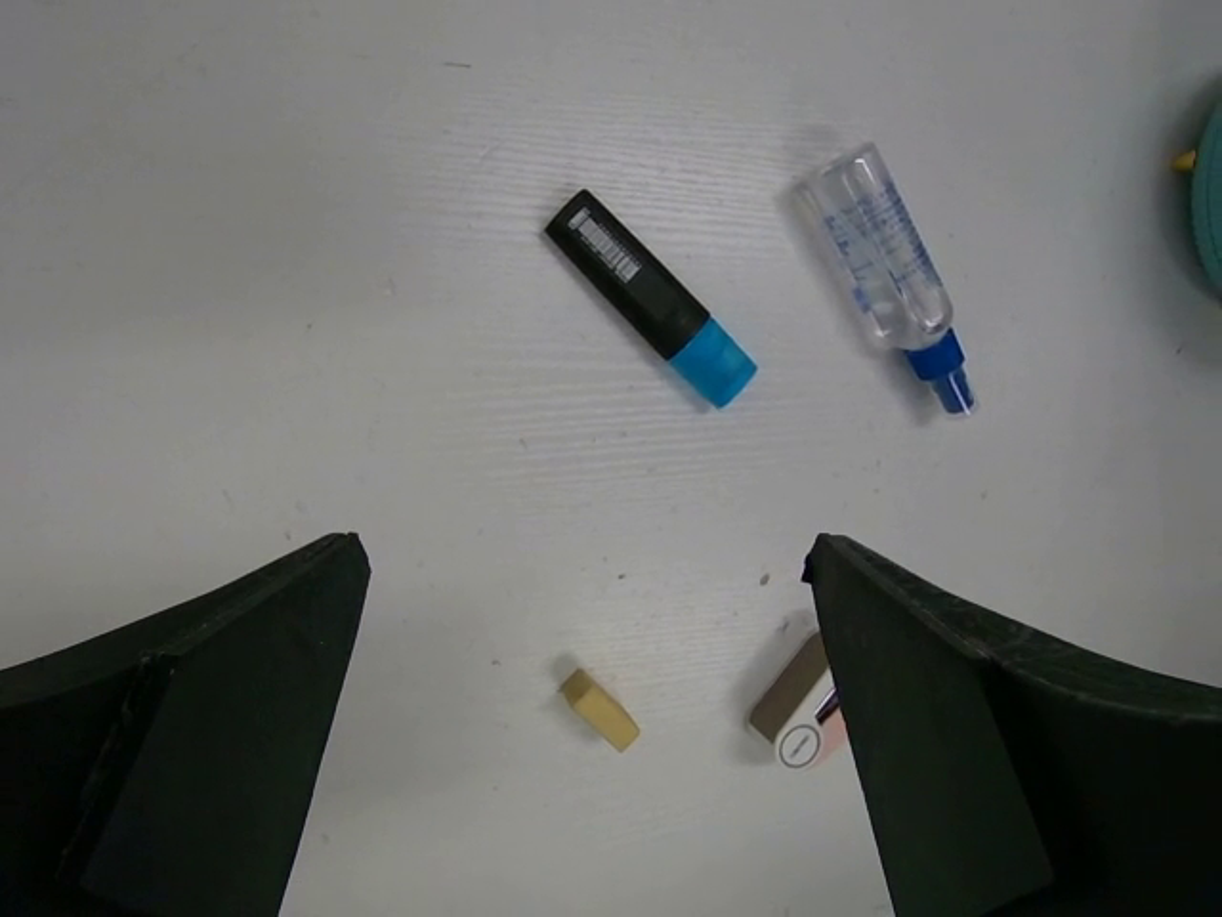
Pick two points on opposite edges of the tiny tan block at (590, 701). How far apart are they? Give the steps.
Actual size ≈ 3.9 cm
Edge pixels: (567, 678), (631, 743)
Apparent size = √((631 − 567)² + (743 − 678)²) = 91 px
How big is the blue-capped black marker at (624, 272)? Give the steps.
Actual size ≈ 10.5 cm
Edge pixels: (561, 207), (740, 392)
Apparent size = √((740 − 561)² + (392 − 207)²) = 257 px
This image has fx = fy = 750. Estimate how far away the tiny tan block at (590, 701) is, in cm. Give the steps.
Distance = focal length × actual size ÷ apparent size = 750 × 3.9 ÷ 91 = 32.1 cm
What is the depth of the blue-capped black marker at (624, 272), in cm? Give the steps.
Distance = focal length × actual size ÷ apparent size = 750 × 10.5 ÷ 257 = 30.6 cm
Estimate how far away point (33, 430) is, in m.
0.259
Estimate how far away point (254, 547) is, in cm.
28.4
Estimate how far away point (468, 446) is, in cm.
30.3
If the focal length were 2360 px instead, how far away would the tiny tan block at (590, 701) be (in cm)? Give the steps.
Distance = focal length × actual size ÷ apparent size = 2360 × 3.9 ÷ 91 = 101.1 cm
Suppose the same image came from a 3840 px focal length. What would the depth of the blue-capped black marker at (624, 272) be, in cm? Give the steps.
Distance = focal length × actual size ÷ apparent size = 3840 × 10.5 ÷ 257 = 156.9 cm
